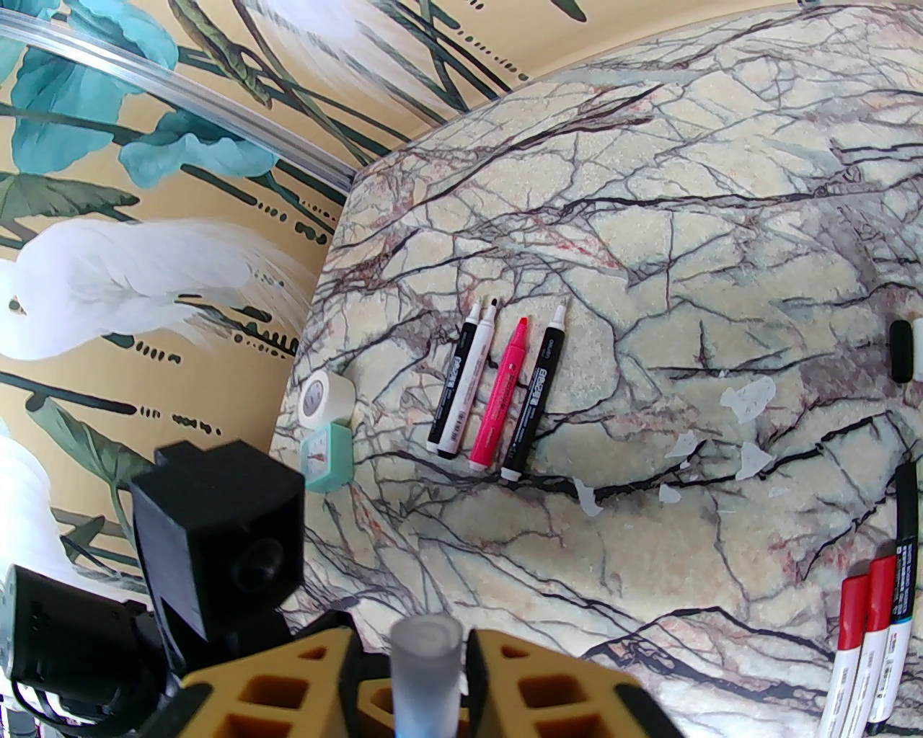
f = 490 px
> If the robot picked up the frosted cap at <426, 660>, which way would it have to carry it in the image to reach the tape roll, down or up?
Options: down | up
up
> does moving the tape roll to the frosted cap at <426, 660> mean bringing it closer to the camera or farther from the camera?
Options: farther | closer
closer
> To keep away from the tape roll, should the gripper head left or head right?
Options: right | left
right
